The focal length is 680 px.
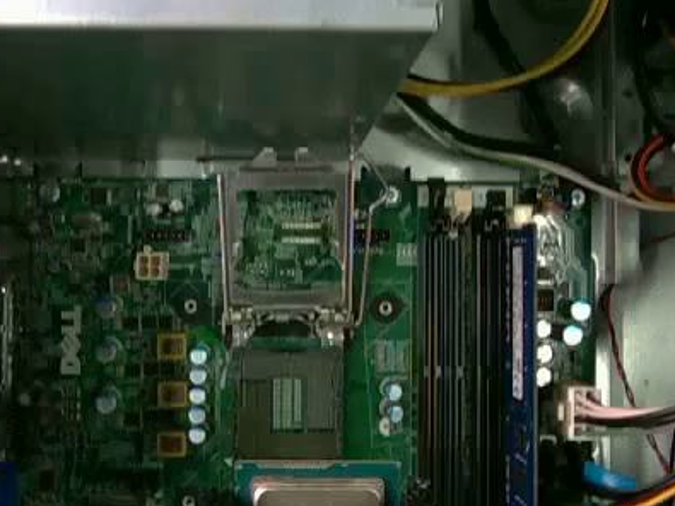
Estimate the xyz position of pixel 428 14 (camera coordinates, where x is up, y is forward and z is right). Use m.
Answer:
(0.047, 0.136, 0.018)

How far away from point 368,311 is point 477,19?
0.414 ft

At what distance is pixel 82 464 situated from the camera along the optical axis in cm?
25.1

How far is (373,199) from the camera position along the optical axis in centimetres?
26.3

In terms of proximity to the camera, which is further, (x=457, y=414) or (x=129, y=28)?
(x=457, y=414)

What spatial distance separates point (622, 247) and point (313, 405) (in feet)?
0.455

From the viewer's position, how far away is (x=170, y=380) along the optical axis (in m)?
0.253

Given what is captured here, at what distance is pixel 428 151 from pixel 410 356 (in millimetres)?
79

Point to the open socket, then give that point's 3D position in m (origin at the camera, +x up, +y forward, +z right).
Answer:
(284, 405), at (-0.058, 0.257, -0.020)

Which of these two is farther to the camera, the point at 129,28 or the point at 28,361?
the point at 28,361

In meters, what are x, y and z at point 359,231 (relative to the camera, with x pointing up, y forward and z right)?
(0.008, 0.266, 0.008)

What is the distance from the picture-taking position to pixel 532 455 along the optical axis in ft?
0.770

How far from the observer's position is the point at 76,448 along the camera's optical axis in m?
0.251

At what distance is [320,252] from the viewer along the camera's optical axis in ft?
0.849

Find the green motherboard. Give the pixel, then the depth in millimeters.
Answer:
(101, 329), 253 millimeters

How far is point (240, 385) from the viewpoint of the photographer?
256 mm

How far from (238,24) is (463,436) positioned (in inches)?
7.41

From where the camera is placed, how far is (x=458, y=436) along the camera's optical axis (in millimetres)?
264

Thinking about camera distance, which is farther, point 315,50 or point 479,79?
point 479,79
